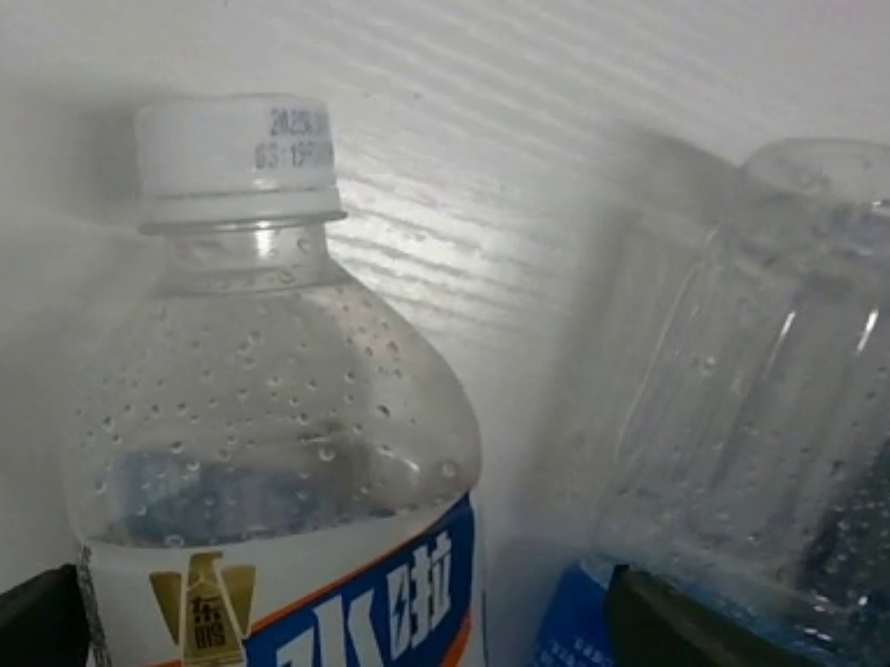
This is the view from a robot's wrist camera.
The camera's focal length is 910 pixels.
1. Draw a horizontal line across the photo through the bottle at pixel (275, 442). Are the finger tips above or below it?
below
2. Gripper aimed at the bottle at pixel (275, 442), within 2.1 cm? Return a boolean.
false
